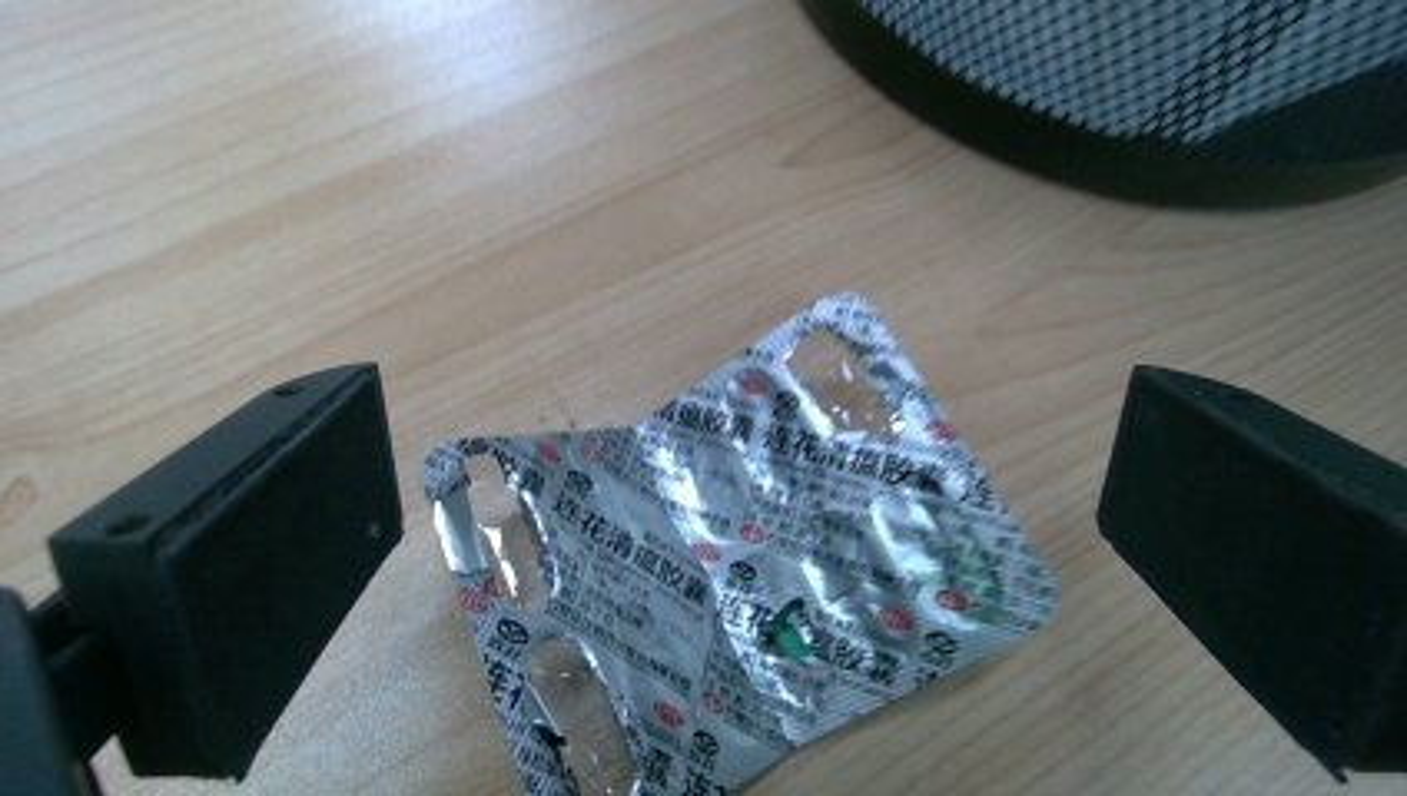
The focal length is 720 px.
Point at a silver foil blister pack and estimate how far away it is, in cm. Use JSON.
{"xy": [741, 562], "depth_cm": 11.3}
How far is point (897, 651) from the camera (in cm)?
10.1
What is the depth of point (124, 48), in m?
0.166
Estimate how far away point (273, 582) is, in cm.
6.9
